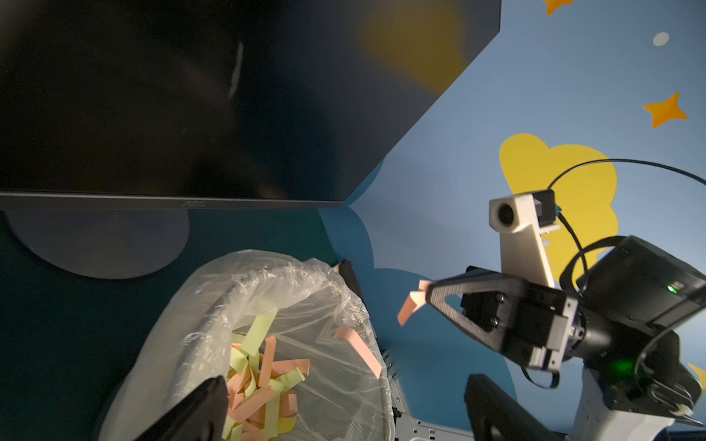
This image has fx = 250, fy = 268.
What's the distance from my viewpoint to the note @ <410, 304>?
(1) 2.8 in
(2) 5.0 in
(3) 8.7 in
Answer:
3
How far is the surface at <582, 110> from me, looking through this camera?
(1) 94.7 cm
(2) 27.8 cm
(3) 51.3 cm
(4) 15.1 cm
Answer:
3
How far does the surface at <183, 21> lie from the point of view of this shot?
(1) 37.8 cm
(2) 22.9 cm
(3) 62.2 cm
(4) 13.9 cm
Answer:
4
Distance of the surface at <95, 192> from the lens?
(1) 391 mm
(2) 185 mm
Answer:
2
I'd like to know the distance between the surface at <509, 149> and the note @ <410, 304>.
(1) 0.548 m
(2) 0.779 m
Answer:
1
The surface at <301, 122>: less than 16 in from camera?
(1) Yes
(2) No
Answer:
1
